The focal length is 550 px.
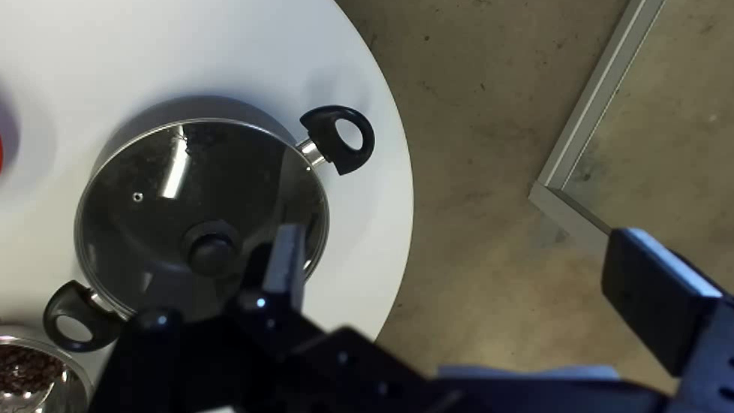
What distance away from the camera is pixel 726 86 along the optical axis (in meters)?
1.802

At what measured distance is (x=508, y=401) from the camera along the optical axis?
0.094 metres

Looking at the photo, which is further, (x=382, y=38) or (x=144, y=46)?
(x=382, y=38)

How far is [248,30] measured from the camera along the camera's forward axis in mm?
567

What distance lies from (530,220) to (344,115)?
4.903 ft

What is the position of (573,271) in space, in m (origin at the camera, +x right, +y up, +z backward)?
(0.759, -0.238, -2.077)

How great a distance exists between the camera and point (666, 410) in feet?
0.272

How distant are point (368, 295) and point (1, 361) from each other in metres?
0.451

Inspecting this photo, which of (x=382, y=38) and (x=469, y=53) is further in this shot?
(x=469, y=53)

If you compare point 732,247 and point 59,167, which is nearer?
point 59,167

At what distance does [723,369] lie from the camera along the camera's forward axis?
94 mm

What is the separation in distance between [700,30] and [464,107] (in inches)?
29.71

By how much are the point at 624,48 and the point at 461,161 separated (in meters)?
0.572

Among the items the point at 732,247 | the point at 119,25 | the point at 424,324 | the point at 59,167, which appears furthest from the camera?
the point at 732,247

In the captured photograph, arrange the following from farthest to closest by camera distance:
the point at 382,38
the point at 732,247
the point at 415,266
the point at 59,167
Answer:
the point at 732,247 → the point at 415,266 → the point at 382,38 → the point at 59,167

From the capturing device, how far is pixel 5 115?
0.534 metres

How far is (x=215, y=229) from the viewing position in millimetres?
511

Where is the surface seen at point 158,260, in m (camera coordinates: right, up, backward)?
(-0.207, -0.054, -0.542)

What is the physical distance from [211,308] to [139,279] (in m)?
0.098

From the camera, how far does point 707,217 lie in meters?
2.080

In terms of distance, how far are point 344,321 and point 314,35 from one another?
411 mm

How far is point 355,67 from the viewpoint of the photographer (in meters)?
0.623

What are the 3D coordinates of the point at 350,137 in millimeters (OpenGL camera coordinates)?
(-19, 77, -615)
